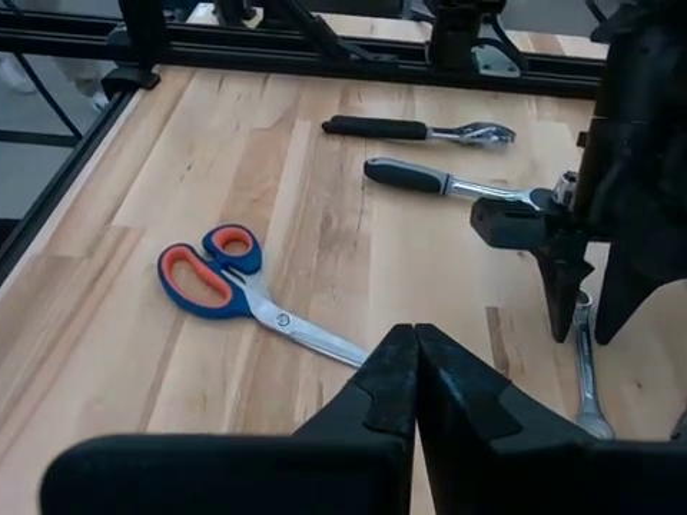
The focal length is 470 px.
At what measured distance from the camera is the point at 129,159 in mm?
454

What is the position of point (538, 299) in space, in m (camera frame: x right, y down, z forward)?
(0.155, 0.033, 0.357)

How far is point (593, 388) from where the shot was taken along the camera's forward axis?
30.5cm

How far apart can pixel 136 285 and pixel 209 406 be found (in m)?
0.12

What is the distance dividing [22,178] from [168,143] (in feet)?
4.93

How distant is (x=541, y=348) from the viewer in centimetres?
32.9

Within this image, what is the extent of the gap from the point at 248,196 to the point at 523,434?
1.286 ft

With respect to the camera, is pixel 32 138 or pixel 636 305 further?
pixel 32 138

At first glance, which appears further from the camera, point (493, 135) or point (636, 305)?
point (493, 135)

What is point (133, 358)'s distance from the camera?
31.6 centimetres

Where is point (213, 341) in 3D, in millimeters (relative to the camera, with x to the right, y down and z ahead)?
(-89, 58, 327)

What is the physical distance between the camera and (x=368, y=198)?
42.9 centimetres

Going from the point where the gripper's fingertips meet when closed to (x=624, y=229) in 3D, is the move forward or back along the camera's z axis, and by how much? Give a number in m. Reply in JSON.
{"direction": "forward", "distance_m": 0.161}

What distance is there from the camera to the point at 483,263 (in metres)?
0.38

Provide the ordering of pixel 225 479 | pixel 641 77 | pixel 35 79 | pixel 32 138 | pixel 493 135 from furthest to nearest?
pixel 32 138
pixel 35 79
pixel 493 135
pixel 641 77
pixel 225 479

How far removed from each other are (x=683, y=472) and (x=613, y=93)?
0.28 metres

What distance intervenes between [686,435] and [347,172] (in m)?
0.34

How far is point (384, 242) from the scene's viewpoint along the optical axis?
1.289 ft

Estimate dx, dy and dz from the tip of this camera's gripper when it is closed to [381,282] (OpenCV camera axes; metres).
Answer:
(0.014, 0.001, 0.257)

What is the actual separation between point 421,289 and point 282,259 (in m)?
0.11

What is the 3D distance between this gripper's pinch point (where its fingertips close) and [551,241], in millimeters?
222

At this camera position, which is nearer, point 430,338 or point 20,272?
point 430,338

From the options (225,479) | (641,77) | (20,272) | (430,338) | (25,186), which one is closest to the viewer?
(225,479)

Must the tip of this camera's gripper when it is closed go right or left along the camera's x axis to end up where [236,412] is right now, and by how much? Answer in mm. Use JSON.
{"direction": "left", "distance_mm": 83}

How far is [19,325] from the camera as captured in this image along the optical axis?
13.00 inches

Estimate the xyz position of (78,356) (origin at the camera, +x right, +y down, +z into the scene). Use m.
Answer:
(-0.176, 0.066, 0.316)

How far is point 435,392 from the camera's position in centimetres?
7.9
